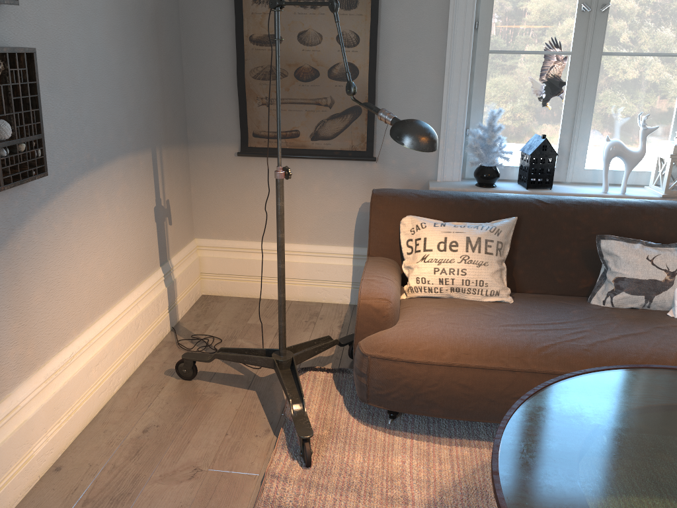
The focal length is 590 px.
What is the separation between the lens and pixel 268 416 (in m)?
2.45

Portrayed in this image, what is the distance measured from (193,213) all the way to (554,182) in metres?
2.10

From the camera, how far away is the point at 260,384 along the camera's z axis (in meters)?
2.68

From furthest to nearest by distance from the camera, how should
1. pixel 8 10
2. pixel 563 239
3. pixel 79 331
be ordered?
pixel 563 239 → pixel 79 331 → pixel 8 10

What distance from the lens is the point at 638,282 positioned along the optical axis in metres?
2.44

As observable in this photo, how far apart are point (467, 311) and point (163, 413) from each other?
1339mm

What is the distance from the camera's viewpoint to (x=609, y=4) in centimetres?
289

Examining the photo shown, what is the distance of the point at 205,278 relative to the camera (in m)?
3.61

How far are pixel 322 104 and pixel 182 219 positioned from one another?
104 cm

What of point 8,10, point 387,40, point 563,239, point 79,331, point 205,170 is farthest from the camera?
point 205,170

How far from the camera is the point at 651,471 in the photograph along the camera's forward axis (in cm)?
144

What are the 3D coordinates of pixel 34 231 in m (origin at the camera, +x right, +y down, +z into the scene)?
(-1.06, -0.06, 2.04)

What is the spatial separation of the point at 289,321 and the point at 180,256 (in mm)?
723

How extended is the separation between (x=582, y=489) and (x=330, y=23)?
249 cm

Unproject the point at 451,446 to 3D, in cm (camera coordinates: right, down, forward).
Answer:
(44, 76, 227)

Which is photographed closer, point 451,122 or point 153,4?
point 153,4

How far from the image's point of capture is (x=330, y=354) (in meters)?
2.96

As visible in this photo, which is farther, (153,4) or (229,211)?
(229,211)

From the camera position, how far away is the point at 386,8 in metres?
3.03

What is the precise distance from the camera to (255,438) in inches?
91.1

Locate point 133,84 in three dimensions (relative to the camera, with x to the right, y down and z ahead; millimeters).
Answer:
(-943, -759, 2694)

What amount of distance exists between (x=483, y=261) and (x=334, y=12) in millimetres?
1215

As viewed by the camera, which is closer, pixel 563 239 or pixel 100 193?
pixel 100 193
